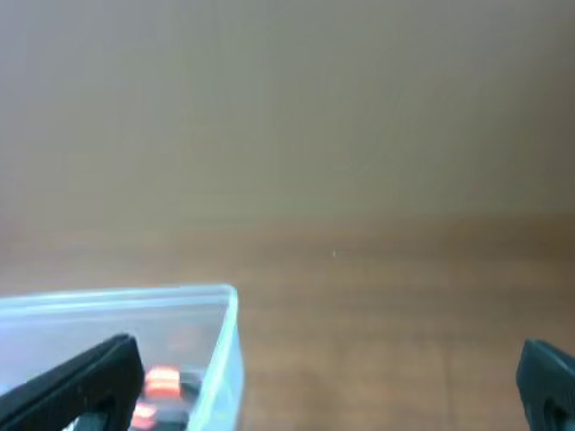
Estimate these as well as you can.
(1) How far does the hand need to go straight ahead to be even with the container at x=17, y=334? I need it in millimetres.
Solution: About 224 millimetres along the axis.
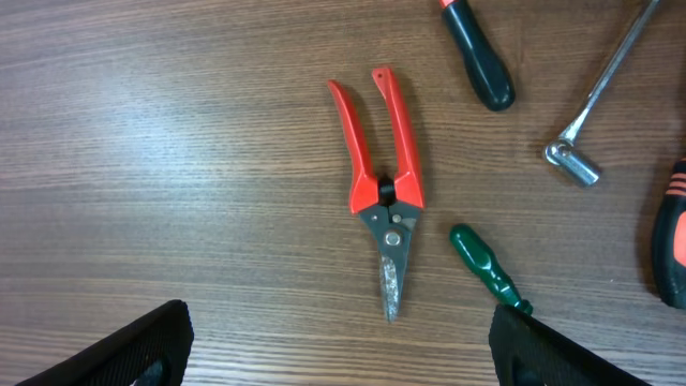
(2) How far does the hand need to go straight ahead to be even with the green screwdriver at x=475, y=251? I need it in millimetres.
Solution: About 115 millimetres along the axis.
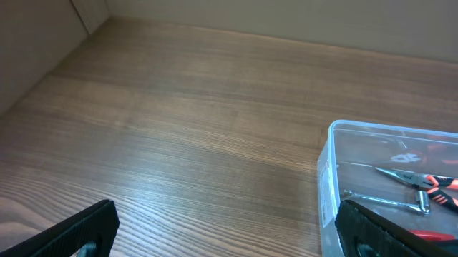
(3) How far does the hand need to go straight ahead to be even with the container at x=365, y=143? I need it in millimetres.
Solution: About 241 millimetres along the axis.
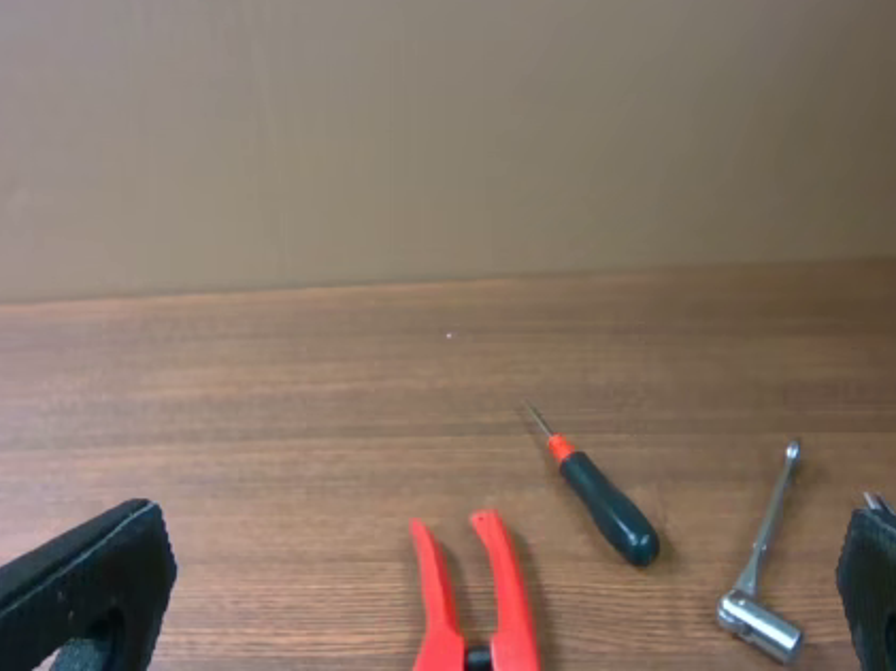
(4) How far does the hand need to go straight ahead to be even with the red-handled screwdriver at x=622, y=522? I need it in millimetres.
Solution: About 182 millimetres along the axis.
